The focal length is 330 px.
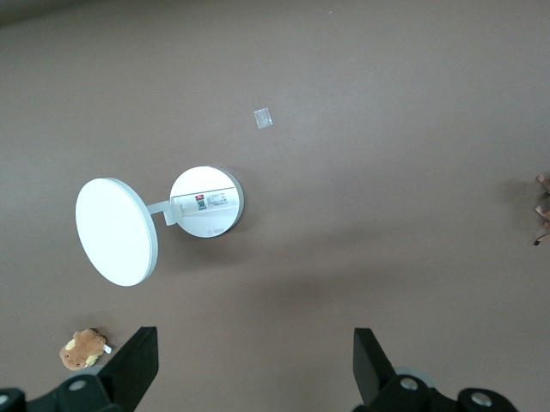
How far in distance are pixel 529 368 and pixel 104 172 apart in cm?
80.2

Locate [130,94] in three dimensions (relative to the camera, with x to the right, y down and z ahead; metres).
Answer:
(-0.249, -0.194, 0.559)

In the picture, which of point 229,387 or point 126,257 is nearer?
point 126,257

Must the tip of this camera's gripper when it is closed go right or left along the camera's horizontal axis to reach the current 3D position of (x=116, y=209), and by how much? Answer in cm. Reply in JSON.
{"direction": "left", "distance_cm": 15.0}

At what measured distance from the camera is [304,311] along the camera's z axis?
581 mm

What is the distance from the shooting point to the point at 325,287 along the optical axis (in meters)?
0.57

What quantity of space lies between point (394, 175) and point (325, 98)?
167 mm

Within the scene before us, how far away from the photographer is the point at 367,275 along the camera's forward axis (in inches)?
22.13

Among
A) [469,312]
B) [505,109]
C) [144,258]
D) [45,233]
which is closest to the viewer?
[144,258]

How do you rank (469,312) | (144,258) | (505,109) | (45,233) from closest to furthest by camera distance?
(144,258) < (505,109) < (469,312) < (45,233)

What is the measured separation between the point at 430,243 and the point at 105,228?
0.48 meters

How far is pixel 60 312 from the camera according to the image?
0.63 meters

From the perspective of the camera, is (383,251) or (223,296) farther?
(223,296)

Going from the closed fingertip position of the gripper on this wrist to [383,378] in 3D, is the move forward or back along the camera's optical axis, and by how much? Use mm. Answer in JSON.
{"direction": "back", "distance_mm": 51}

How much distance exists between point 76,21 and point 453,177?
669 mm

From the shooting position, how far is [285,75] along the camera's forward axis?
531 mm

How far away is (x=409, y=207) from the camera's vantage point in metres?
0.54

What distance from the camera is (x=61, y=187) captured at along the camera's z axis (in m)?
0.59

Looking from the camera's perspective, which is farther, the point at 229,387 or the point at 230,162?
the point at 229,387

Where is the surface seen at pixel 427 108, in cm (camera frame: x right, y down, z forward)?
(23.4, -15.8, 51.7)

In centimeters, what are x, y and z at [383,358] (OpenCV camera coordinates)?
(3.9, 5.5, 12.2)

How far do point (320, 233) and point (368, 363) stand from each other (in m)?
0.44

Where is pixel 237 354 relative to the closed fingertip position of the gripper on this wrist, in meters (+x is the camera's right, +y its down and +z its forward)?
(-0.063, 0.203, 0.440)

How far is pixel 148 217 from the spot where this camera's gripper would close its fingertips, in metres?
0.20

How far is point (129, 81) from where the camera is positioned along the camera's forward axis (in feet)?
1.82

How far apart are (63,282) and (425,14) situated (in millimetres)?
771

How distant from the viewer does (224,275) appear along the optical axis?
1.923 ft
